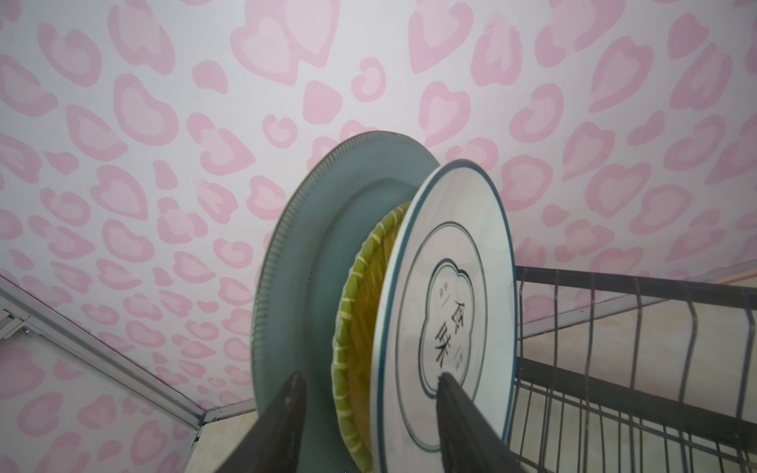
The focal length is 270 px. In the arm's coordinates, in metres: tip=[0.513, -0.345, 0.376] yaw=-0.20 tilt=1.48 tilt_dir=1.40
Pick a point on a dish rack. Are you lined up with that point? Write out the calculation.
Dish rack: pixel (605, 432)
Going straight down, the gripper lands at: (374, 401)
Error right in the picture ≈ 0.161 m
Error up in the picture ≈ 0.092 m, ignoring height (the point only appears below the landing spot because of the viewpoint)
Picture right, in the arm's axes = (cos(yaw), sin(yaw)) = (cos(-0.20), sin(-0.20)) = (0.980, -0.199)
Picture up, in the arm's axes = (-sin(yaw), cos(yaw)) = (0.199, 0.980)
Move = error right * picture right + error up * picture up = 0.161 * (0.980, -0.199) + 0.092 * (0.199, 0.980) = (0.176, 0.058) m
Target = tip + move = (0.513, -0.345) + (0.176, 0.058) = (0.689, -0.287) m
Distance to move = sqrt(0.176^2 + 0.058^2) = 0.185 m
Lined up (within 0.02 m)? 0.185 >= 0.02, so no
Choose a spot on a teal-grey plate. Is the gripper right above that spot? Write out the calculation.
Teal-grey plate: pixel (371, 173)
Going straight down, the gripper lands at: (374, 401)
Error right in the picture ≈ 0.019 m
Error up in the picture ≈ 0.102 m
Picture right, in the arm's axes = (cos(yaw), sin(yaw)) = (cos(-0.20), sin(-0.20)) = (0.980, -0.199)
Picture up, in the arm's axes = (-sin(yaw), cos(yaw)) = (0.199, 0.980)
Move = error right * picture right + error up * picture up = 0.019 * (0.980, -0.199) + 0.102 * (0.199, 0.980) = (0.039, 0.096) m
Target = tip + move = (0.513, -0.345) + (0.039, 0.096) = (0.552, -0.249) m
Distance to move = sqrt(0.039^2 + 0.096^2) = 0.104 m
Lined up (within 0.02 m)? 0.104 >= 0.02, so no
